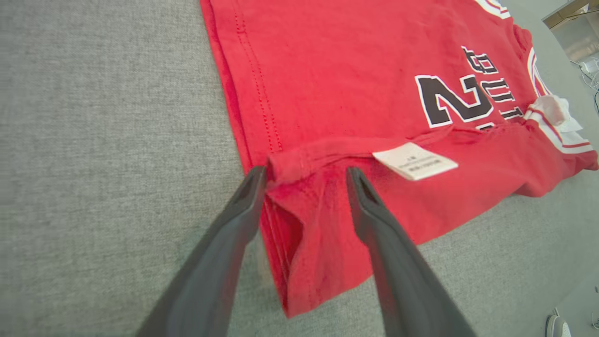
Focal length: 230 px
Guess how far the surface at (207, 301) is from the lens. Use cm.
approx. 6 centimetres

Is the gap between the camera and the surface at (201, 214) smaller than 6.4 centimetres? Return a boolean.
false

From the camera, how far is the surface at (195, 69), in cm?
approx. 13 centimetres

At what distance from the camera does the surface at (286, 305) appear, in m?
approx. 0.11 metres

